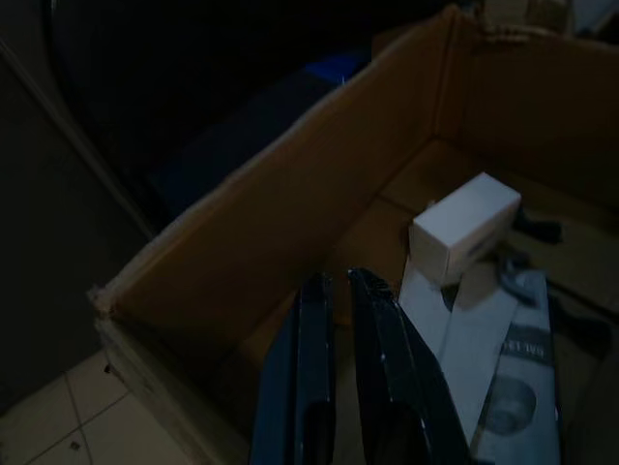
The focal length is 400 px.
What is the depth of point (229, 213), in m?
0.27
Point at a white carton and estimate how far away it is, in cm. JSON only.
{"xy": [465, 225], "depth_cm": 34.9}
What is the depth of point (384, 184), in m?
0.45
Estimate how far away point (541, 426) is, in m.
0.29
